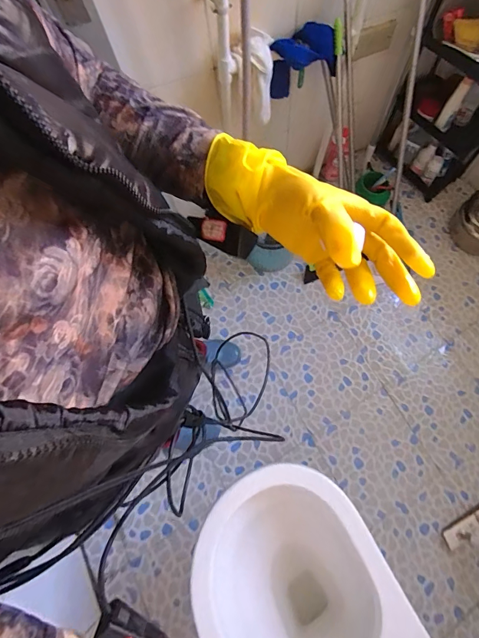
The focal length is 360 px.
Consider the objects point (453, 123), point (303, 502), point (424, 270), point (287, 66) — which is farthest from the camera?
point (453, 123)

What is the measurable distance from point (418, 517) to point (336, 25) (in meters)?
1.370

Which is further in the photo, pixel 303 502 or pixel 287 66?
pixel 303 502

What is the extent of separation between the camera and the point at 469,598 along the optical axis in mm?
1032

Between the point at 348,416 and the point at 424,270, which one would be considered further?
the point at 348,416

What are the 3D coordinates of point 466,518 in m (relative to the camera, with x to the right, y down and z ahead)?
(0.663, 0.559, 1.048)

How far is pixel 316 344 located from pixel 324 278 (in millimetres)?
966

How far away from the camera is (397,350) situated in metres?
1.228

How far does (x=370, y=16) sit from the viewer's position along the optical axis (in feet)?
2.785

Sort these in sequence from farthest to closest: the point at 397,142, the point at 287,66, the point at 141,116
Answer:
1. the point at 397,142
2. the point at 287,66
3. the point at 141,116

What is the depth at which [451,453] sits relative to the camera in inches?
44.09

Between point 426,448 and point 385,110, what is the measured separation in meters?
1.178

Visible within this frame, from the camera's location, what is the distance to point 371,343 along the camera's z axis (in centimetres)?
124.0

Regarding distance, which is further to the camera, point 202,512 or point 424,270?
point 202,512

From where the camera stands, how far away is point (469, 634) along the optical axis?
3.294ft

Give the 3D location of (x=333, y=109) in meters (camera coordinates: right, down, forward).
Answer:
(0.295, -0.654, 0.985)

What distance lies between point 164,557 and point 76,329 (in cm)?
108.8

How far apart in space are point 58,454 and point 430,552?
1.233 metres

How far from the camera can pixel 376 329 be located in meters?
1.246

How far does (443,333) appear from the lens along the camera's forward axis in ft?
3.996

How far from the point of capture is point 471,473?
109.9 centimetres

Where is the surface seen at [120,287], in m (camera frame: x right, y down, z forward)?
(-0.085, -0.028, 0.286)

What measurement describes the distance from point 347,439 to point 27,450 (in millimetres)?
1136
